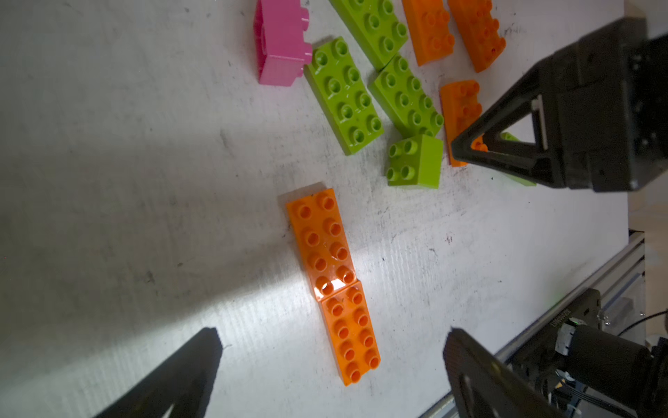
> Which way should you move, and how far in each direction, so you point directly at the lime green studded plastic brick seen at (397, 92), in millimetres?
right: 47, up: 82
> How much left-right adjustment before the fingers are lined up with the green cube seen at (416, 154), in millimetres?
right: 55
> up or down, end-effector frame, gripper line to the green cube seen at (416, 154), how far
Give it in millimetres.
up: 48
